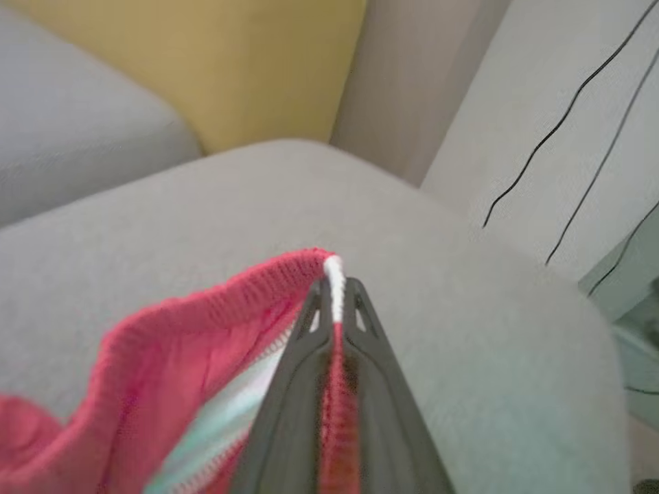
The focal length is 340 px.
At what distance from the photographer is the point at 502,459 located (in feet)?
0.656

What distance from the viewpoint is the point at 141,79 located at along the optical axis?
0.533 meters

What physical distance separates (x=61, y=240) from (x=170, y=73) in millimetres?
375

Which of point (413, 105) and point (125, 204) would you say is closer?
point (125, 204)

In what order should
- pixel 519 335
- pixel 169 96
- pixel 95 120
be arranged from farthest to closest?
pixel 169 96
pixel 95 120
pixel 519 335

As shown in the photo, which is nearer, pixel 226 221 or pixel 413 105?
pixel 226 221

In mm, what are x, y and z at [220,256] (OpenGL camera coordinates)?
(-83, -7, -257)

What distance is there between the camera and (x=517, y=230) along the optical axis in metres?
0.863

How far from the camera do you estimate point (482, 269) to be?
1.183 feet

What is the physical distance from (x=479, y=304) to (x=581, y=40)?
2.268 ft

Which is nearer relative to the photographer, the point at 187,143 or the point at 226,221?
the point at 226,221

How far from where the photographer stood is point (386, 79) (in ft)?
2.161

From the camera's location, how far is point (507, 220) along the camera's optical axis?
0.866 m

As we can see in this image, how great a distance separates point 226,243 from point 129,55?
0.448m

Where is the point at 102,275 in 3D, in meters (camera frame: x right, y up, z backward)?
(-0.147, -0.018, -0.216)

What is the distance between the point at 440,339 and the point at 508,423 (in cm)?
7.2

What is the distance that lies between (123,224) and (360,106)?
1.882 ft

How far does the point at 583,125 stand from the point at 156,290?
0.859m

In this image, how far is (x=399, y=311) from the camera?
0.270 m

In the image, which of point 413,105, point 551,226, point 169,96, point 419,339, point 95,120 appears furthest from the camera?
point 551,226

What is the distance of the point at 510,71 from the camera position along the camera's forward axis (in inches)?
29.28

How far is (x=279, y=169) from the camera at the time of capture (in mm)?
396

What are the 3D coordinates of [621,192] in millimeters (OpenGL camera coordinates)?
(635, 120, -704)
